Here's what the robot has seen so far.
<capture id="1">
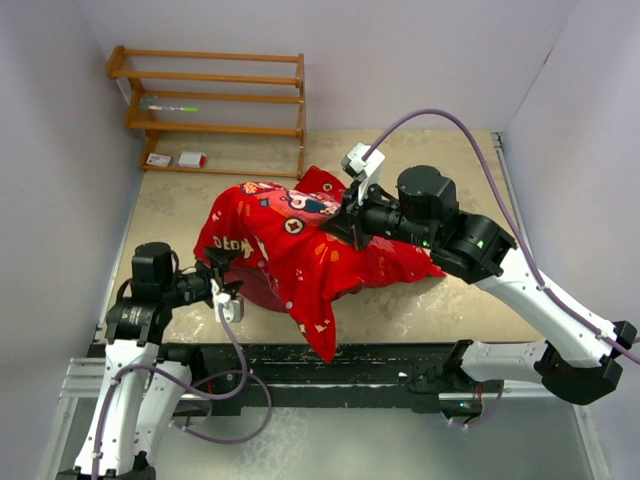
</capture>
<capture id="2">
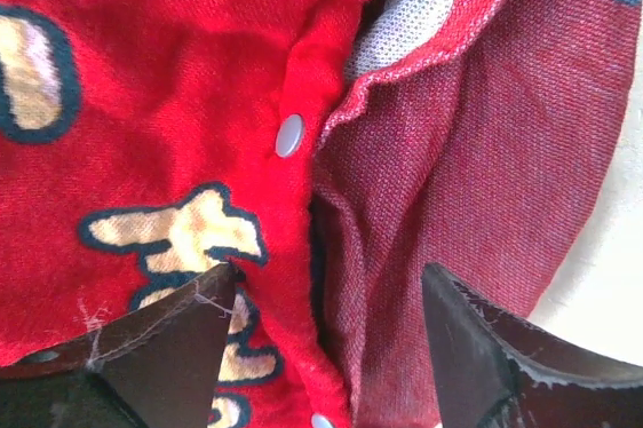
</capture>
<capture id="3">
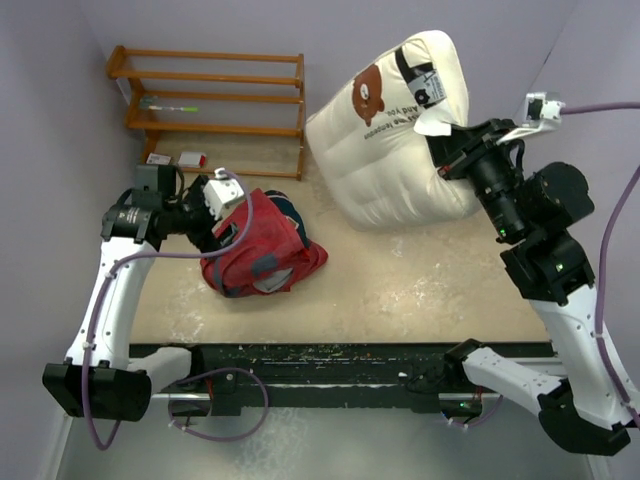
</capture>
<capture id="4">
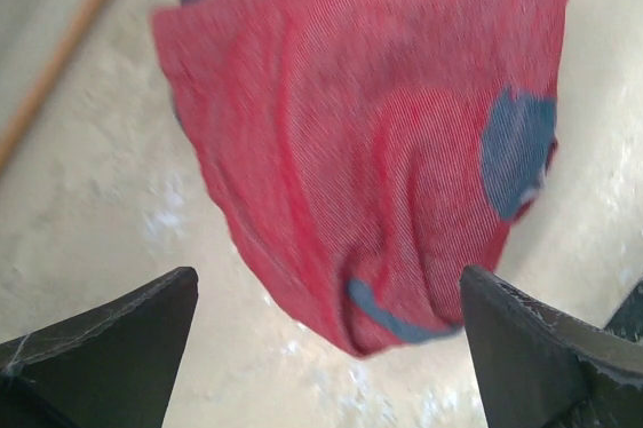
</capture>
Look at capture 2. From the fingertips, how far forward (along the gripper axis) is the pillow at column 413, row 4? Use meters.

0.041 meters

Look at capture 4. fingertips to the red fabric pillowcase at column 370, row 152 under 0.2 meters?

Yes

